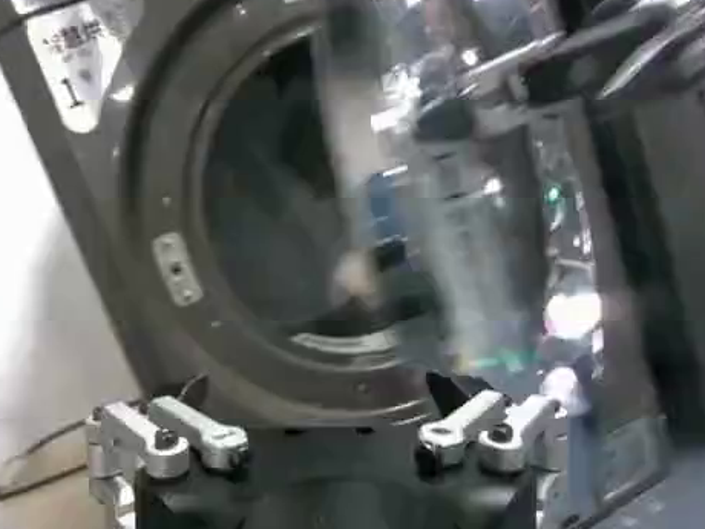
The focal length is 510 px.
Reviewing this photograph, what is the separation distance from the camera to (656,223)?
0.725 metres

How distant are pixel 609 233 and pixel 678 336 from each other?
186 mm

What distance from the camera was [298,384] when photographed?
0.614 meters

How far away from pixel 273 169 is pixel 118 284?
0.741ft

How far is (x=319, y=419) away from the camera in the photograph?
2.001 ft

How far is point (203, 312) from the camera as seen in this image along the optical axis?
1.863 feet

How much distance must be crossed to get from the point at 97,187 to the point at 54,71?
12.9 cm

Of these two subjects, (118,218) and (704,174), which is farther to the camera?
(704,174)

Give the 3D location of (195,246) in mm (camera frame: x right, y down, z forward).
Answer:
(-181, -21, 565)

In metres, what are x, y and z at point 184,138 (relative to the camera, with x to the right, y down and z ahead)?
(-0.189, -0.141, 0.551)

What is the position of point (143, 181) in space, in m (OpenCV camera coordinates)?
(-0.231, -0.091, 0.536)

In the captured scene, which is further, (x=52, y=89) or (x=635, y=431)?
(x=635, y=431)

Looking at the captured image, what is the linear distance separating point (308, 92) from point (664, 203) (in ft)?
1.639

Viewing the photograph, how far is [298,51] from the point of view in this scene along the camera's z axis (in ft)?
1.980

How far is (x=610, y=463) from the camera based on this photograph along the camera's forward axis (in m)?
0.743

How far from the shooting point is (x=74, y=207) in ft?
1.709

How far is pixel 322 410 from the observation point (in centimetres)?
61.8

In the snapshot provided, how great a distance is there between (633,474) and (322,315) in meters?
0.507

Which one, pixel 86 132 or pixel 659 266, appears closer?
pixel 86 132

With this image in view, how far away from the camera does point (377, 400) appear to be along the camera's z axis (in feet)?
2.096

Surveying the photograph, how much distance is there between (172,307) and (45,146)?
0.220 meters
